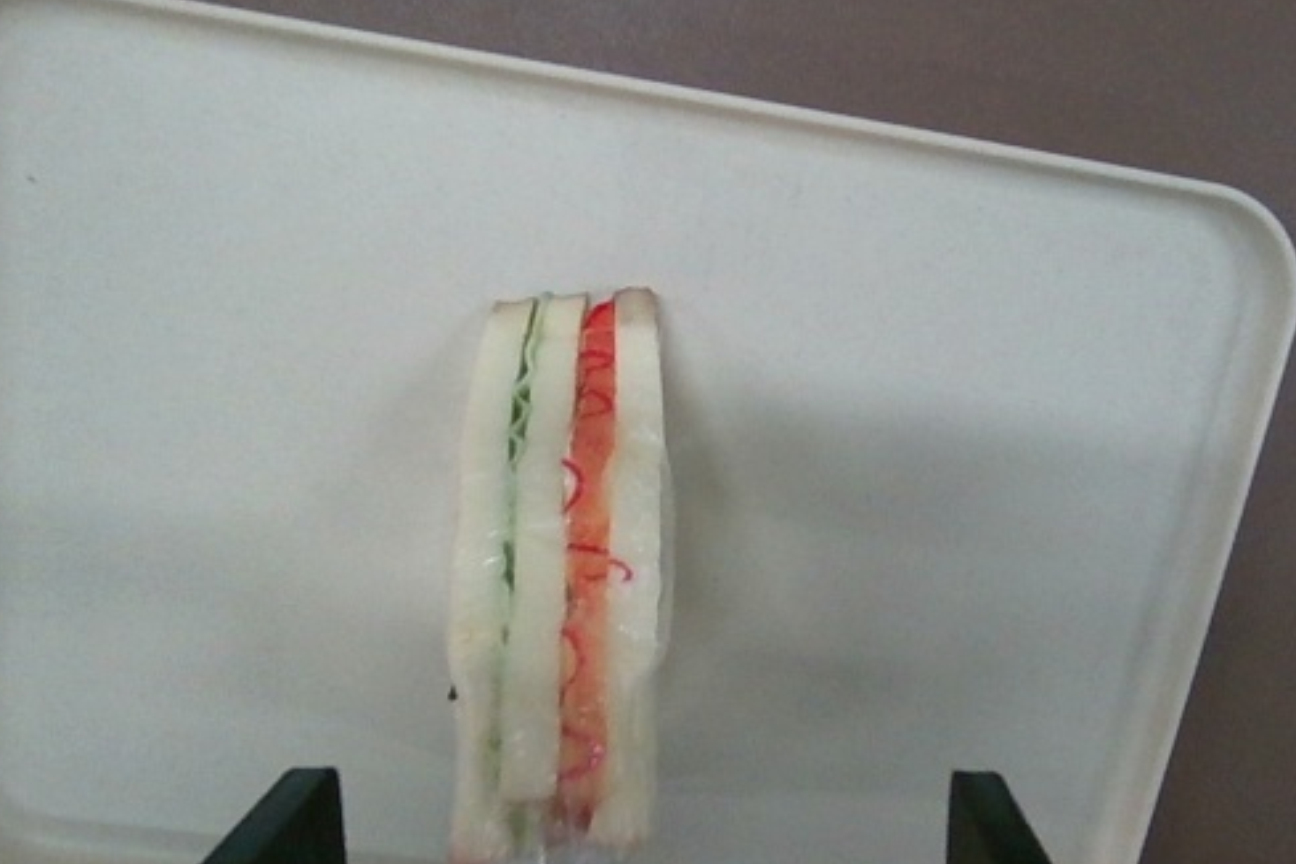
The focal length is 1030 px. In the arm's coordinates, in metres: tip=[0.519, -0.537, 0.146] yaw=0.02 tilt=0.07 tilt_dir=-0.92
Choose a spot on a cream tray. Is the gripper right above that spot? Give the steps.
Cream tray: pixel (936, 417)
Where the gripper would land: (663, 601)
Gap right in the picture ≈ 0.080 m
Gap up in the picture ≈ 0.031 m
Picture right, in the arm's axes = (cos(yaw), sin(yaw)) = (cos(0.02), sin(0.02)) = (1.000, 0.020)
Picture up, in the arm's axes = (-sin(yaw), cos(yaw)) = (-0.020, 1.000)
Move = gap right * picture right + gap up * picture up = 0.080 * (1.000, 0.020) + 0.031 * (-0.020, 1.000) = (0.079, 0.033) m
Goal = tip + move = (0.519, -0.537) + (0.079, 0.033) = (0.598, -0.504) m
Distance to move = sqrt(0.079^2 + 0.033^2) = 0.086 m
Lined up (within 0.02 m)? 0.086 >= 0.02, so no
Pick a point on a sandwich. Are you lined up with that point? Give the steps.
Sandwich: pixel (560, 576)
Where the gripper would land: (663, 601)
Gap right in the picture ≈ -0.025 m
Gap up in the picture ≈ 0.005 m
Picture right, in the arm's axes = (cos(yaw), sin(yaw)) = (cos(0.02), sin(0.02)) = (1.000, 0.020)
Picture up, in the arm's axes = (-sin(yaw), cos(yaw)) = (-0.020, 1.000)
Move = gap right * picture right + gap up * picture up = -0.025 * (1.000, 0.020) + 0.005 * (-0.020, 1.000) = (-0.025, 0.005) m
Goal = tip + move = (0.519, -0.537) + (-0.025, 0.005) = (0.494, -0.532) m
Distance to move = sqrt((-0.025)^2 + 0.005^2) = 0.025 m
Lined up (within 0.02 m)? 0.025 >= 0.02, so no
